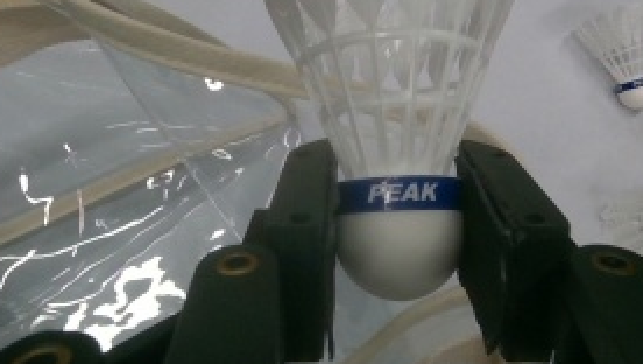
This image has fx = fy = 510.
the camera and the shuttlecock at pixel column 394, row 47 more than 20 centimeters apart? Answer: No.
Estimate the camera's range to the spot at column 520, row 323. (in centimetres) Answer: 7.8 centimeters.
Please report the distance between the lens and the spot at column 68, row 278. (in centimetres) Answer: 29.1 centimeters.
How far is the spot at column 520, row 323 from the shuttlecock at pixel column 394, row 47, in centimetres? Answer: 4.7 centimeters.
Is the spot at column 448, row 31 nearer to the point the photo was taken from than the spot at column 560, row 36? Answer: Yes.
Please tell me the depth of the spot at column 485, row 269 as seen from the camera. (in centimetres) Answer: 8.3 centimeters.
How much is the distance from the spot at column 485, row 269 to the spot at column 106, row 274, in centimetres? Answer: 26.2 centimeters.
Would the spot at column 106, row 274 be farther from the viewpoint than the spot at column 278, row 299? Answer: Yes.
